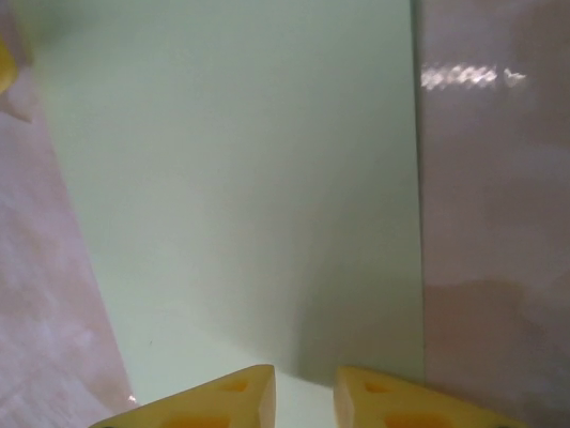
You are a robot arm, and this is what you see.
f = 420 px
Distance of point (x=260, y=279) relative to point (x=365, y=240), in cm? 2.9 centimeters
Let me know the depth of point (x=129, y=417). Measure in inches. 2.6 inches
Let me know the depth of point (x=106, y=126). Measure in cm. 10.7 centimeters
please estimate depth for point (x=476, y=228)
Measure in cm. 6.4 centimeters
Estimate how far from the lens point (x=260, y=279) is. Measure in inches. 3.7 inches
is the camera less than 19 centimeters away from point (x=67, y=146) yes
